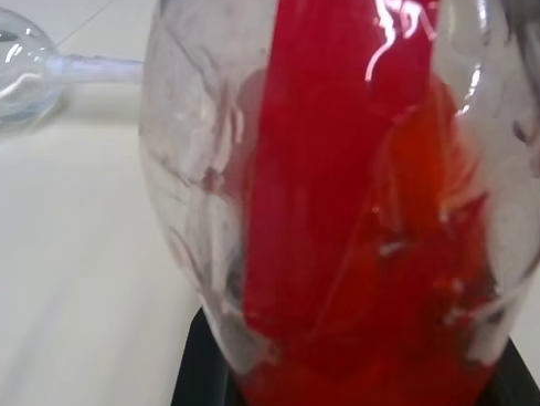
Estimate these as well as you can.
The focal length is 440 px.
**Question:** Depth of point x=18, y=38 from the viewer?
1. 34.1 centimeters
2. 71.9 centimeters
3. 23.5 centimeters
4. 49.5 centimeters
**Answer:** 3

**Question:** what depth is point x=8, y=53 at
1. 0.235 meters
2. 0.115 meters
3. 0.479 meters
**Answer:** 1

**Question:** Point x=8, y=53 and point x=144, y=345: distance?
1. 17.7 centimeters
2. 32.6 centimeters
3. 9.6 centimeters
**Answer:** 1

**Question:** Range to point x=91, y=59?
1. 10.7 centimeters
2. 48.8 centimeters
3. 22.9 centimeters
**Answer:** 3

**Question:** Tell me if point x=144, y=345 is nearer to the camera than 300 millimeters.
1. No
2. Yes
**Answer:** 2

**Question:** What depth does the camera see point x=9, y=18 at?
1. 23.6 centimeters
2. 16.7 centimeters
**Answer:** 1

